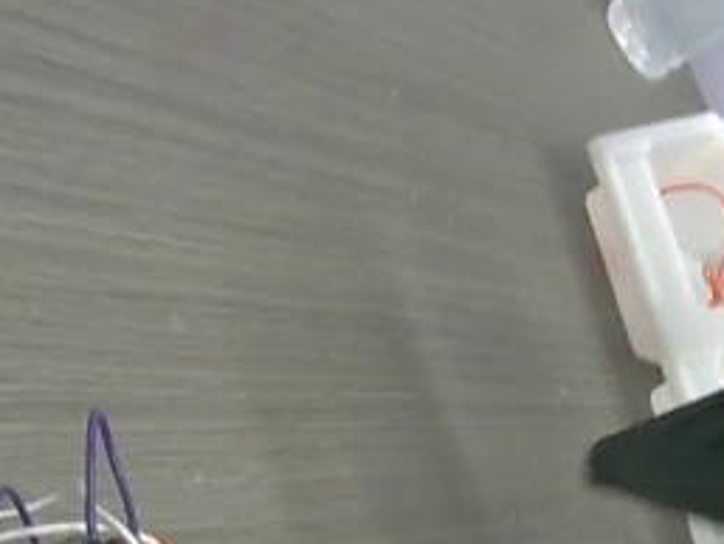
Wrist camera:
### From this vantage point, how far off is pixel (376, 404) (centimeters)? Number only.
38.6

### Work out which of pixel (370, 173) and pixel (494, 85) is closer to the camera.
pixel (370, 173)

### Which one's nearer, pixel (74, 63) or pixel (128, 472)?
pixel (128, 472)

### Give me the depth of pixel (629, 167). Answer in centimeters. Number only.
56.4

